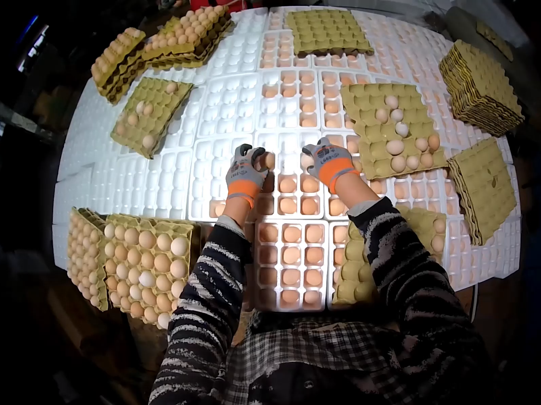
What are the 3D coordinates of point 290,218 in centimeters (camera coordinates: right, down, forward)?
(5.0, 3.8, 50.9)

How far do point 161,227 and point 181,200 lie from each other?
0.477 feet

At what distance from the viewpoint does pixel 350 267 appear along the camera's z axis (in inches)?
18.06

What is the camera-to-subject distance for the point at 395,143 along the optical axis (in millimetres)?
455

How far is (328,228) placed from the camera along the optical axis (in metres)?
0.50

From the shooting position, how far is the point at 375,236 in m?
0.33

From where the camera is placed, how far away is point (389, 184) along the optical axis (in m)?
0.49

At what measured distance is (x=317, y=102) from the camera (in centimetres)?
55.1

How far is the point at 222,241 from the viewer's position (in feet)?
1.28

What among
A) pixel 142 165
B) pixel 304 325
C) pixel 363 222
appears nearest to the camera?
pixel 363 222

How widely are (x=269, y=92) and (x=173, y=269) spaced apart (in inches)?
22.54

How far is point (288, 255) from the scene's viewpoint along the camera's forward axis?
53.9cm

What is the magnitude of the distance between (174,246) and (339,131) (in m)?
0.51

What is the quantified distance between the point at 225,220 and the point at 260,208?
16.3cm

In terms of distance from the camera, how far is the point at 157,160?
589 millimetres

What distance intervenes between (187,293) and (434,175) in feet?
2.33

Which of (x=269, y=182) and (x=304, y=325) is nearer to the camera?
(x=304, y=325)

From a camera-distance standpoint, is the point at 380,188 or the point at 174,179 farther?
the point at 174,179

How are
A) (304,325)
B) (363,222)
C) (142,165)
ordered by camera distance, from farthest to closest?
1. (142,165)
2. (304,325)
3. (363,222)

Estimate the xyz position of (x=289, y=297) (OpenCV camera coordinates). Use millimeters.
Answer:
(45, 259, 524)

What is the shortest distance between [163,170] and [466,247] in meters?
1.01

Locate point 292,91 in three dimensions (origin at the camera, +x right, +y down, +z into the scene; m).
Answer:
(0.059, -0.349, 0.582)
